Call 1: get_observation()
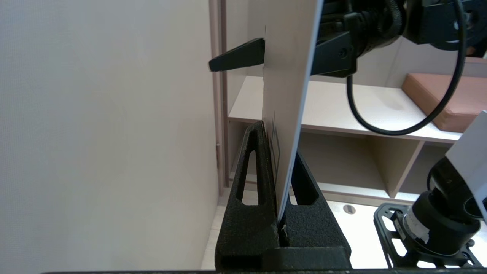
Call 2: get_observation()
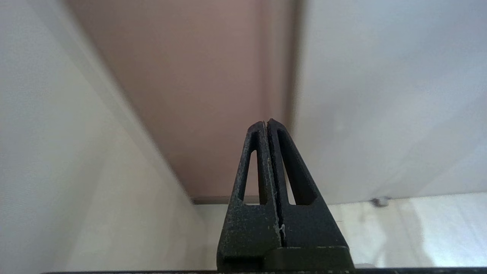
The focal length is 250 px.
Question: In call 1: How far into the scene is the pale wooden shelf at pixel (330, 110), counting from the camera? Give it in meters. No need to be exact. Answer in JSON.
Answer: {"estimate_m": 1.08}

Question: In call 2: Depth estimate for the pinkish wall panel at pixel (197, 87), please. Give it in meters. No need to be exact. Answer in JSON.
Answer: {"estimate_m": 0.47}

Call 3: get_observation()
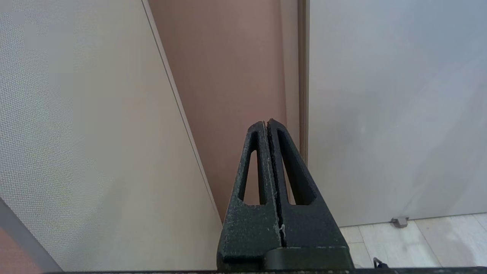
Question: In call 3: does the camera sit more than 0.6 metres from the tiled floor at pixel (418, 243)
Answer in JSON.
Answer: {"estimate": true}

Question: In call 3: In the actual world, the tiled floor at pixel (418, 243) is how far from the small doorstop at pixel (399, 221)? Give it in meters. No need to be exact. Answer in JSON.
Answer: {"estimate_m": 0.08}

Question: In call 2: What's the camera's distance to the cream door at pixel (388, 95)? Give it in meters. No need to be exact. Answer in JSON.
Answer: {"estimate_m": 0.45}

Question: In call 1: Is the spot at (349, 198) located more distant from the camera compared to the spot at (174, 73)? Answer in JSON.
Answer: {"estimate": true}

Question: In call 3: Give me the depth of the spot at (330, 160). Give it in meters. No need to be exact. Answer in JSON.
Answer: {"estimate_m": 0.68}

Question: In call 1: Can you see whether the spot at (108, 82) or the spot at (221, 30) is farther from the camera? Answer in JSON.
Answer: {"estimate": "spot at (221, 30)"}

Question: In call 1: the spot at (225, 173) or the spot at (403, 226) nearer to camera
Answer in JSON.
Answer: {"estimate": "spot at (403, 226)"}

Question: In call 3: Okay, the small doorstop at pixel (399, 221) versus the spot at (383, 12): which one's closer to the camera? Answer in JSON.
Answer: {"estimate": "spot at (383, 12)"}

